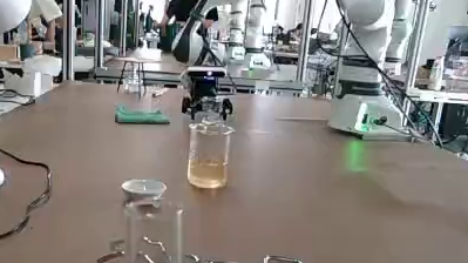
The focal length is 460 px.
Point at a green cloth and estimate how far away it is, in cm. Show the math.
Pixel: (124, 116)
Edges: (115, 113), (166, 116)
Apparent size = √((166 - 115)² + (116 - 113)²) = 51 px
True size ≈ 14.5 cm
Depth = focal length · true size / apparent size = 460 · 14.5 / 51 = 130.8 cm
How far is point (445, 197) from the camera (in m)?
0.801
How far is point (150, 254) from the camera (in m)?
0.144
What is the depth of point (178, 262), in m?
0.145
